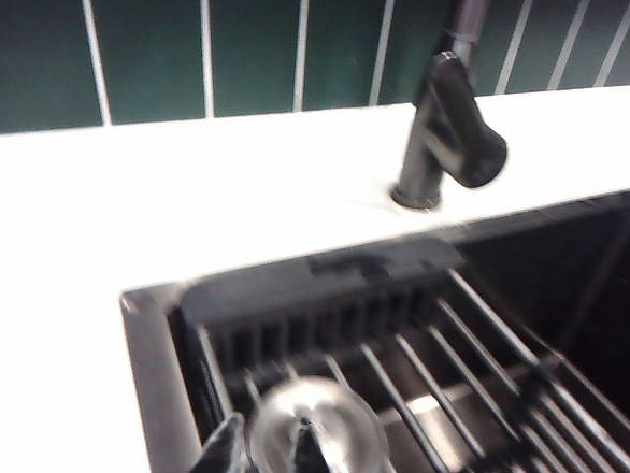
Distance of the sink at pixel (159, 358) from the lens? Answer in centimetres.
Approximately 26.9 centimetres.
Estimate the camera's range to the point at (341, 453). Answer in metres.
Approximately 0.294 metres.
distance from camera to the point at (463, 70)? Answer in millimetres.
Approximately 296 millimetres.
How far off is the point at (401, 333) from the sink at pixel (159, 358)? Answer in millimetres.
Approximately 197 millimetres.
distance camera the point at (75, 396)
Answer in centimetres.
Approximately 25.2 centimetres.
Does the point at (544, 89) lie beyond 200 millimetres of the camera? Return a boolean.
True
